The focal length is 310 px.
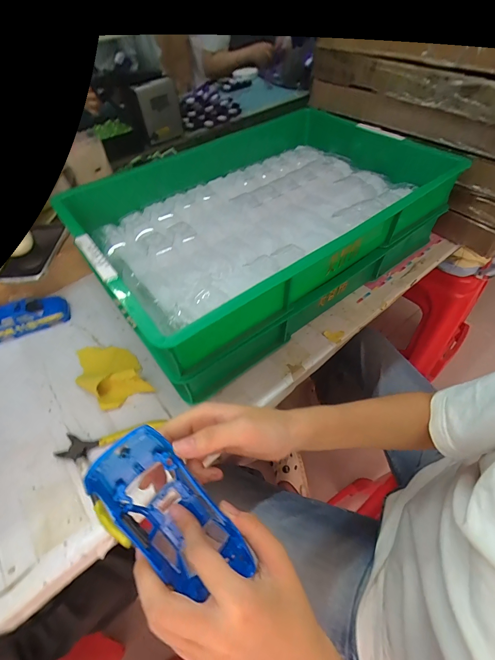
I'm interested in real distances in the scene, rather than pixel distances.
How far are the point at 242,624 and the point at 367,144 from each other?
70.0cm

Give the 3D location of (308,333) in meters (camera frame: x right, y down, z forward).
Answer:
(0.094, 0.006, 0.474)

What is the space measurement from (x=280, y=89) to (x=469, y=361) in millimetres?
1300

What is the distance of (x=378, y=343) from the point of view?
68.7cm

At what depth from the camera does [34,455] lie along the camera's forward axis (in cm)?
38.2

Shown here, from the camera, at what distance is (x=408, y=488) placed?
0.48 metres

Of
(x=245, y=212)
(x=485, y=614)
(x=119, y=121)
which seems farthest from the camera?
(x=119, y=121)

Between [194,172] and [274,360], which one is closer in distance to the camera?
[274,360]

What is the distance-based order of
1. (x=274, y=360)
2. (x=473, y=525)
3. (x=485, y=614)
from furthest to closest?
(x=274, y=360) → (x=473, y=525) → (x=485, y=614)

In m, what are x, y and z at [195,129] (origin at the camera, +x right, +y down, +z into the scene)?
(-0.161, -0.617, 0.945)

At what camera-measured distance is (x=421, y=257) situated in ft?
1.90

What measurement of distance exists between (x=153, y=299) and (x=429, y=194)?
44.7 centimetres

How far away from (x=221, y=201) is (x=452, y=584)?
0.56 m

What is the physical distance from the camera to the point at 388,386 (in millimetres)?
640

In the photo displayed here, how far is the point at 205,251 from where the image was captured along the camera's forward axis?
1.513 ft

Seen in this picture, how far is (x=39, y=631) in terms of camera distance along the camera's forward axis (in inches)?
16.48

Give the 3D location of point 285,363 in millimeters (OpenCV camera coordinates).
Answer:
(56, 48, 446)

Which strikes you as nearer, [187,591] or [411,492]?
[187,591]

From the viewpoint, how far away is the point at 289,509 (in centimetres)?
52.3

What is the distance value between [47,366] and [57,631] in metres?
0.37

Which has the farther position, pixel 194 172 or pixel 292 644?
pixel 194 172

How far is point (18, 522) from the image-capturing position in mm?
339

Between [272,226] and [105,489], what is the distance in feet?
1.36
